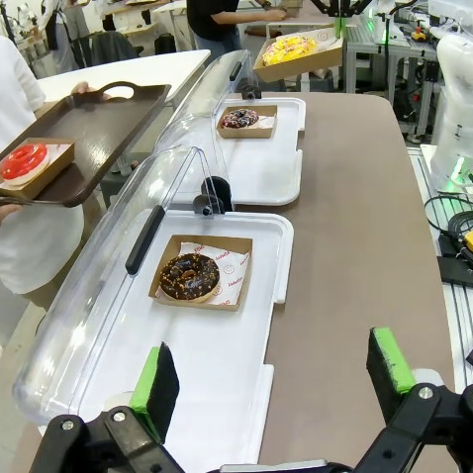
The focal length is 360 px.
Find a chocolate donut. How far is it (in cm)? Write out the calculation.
Location: (190, 277)
Edges: (160, 278), (219, 278)
Size in pixels = 219 - 160 = 59 px
Real size ≈ 9.0 cm
Distance = focal length · real size / size in pixels = 360 · 9.0 / 59 = 54.9 cm
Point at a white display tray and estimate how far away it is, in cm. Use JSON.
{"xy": [218, 346], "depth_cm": 48.0}
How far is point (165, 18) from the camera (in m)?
3.064
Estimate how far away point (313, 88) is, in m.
2.503
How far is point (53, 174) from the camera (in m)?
0.476
